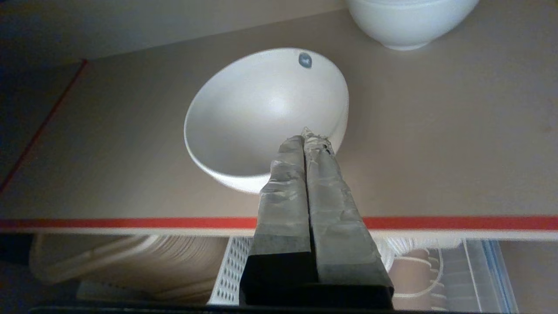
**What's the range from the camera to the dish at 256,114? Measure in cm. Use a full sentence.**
The estimated depth of the dish at 256,114 from the camera is 24.7 centimeters.

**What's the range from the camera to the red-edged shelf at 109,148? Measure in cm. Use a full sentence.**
The estimated depth of the red-edged shelf at 109,148 from the camera is 30.9 centimeters.

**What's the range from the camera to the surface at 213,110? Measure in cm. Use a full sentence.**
The estimated depth of the surface at 213,110 from the camera is 23.3 centimeters.

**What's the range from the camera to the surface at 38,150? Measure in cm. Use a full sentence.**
The estimated depth of the surface at 38,150 from the camera is 34.2 centimeters.

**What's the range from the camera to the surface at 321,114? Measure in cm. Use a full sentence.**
The estimated depth of the surface at 321,114 from the camera is 22.3 centimeters.

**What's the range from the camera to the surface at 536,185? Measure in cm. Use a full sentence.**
The estimated depth of the surface at 536,185 from the camera is 17.7 centimeters.

